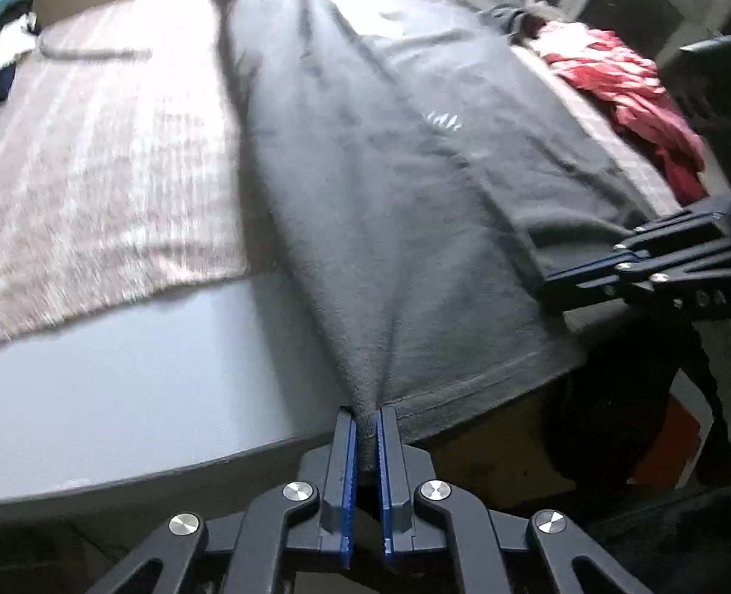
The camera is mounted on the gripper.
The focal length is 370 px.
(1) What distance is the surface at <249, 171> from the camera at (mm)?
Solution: About 177mm
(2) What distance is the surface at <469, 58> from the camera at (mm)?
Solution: About 291mm
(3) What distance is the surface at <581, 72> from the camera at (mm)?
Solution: About 308mm
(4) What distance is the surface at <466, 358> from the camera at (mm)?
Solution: About 145mm
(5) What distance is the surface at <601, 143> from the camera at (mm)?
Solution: About 279mm
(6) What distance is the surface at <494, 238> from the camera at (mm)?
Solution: About 177mm
